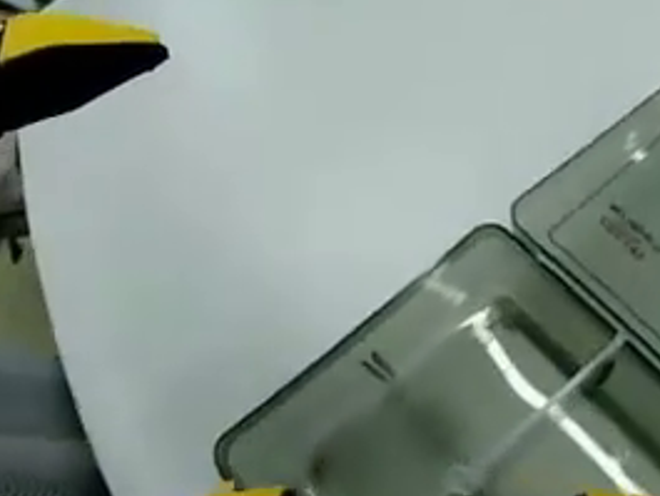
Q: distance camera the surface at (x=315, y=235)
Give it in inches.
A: 9.3 in
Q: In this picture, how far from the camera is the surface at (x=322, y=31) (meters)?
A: 0.311 m
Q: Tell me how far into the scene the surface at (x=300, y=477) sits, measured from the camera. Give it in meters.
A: 0.185 m
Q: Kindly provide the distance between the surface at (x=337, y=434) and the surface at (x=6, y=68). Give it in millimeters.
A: 163 mm
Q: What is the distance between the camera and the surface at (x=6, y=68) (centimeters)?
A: 11.1 cm
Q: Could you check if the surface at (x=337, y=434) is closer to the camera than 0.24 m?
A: Yes
